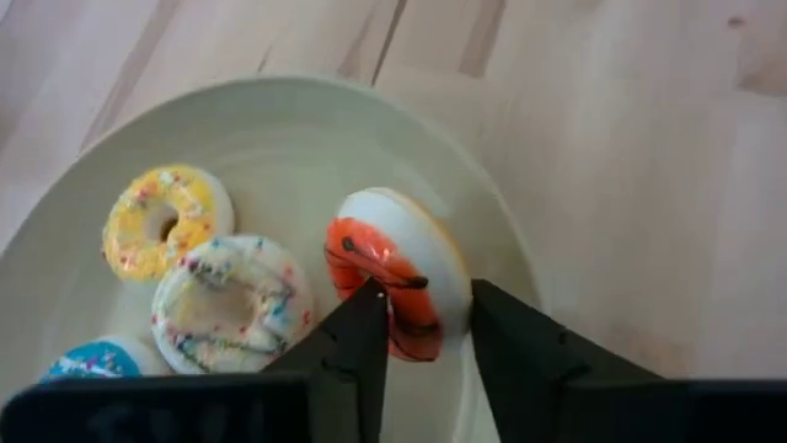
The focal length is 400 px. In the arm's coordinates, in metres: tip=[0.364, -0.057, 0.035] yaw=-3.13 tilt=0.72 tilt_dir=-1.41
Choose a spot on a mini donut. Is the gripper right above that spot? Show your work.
Mini donut: pixel (396, 286)
Spot straight below the gripper: (433, 295)
Gap right in the picture: about -0.008 m
Gap up in the picture: about -0.001 m
Picture right, in the arm's axes = (cos(yaw), sin(yaw)) = (cos(-3.13), sin(-3.13)) = (-1.000, -0.012)
Picture up, in the arm's axes = (-sin(yaw), cos(yaw)) = (0.012, -1.000)
Move = gap right * picture right + gap up * picture up = -0.008 * (-1.000, -0.012) + (-0.001) * (0.012, -1.000) = (0.008, 0.001) m
New position = tip + move = (0.364, -0.057) + (0.008, 0.001) = (0.372, -0.056) m
Distance to move = sqrt(0.008^2 + 0.001^2) = 0.008 m
Lined up (within 0.02 m)? 0.008 < 0.02, so yes
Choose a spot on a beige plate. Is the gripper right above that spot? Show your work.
Beige plate: pixel (296, 123)
Spot straight below the gripper: (433, 295)
Gap right in the picture: about -0.054 m
Gap up in the picture: about 0.074 m
Picture right, in the arm's axes = (cos(yaw), sin(yaw)) = (cos(-3.13), sin(-3.13)) = (-1.000, -0.012)
Picture up, in the arm's axes = (-sin(yaw), cos(yaw)) = (0.012, -1.000)
Move = gap right * picture right + gap up * picture up = -0.054 * (-1.000, -0.012) + 0.074 * (0.012, -1.000) = (0.055, -0.073) m
New position = tip + move = (0.364, -0.057) + (0.055, -0.073) = (0.419, -0.130) m
Distance to move = sqrt(0.055^2 + (-0.073)^2) = 0.091 m
Lined up (within 0.02 m)? 0.091 >= 0.02, so no
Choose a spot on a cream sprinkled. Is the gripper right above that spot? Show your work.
Cream sprinkled: pixel (231, 302)
Spot straight below the gripper: (433, 295)
Gap right in the picture: about -0.061 m
Gap up in the picture: about 0.000 m
Picture right, in the arm's axes = (cos(yaw), sin(yaw)) = (cos(-3.13), sin(-3.13)) = (-1.000, -0.012)
Picture up, in the arm's axes = (-sin(yaw), cos(yaw)) = (0.012, -1.000)
Move = gap right * picture right + gap up * picture up = -0.061 * (-1.000, -0.012) + 0.000 * (0.012, -1.000) = (0.061, 0.001) m
New position = tip + move = (0.364, -0.057) + (0.061, 0.001) = (0.425, -0.056) m
Distance to move = sqrt(0.061^2 + 0.001^2) = 0.061 m
Lined up (within 0.02 m)? 0.061 >= 0.02, so no
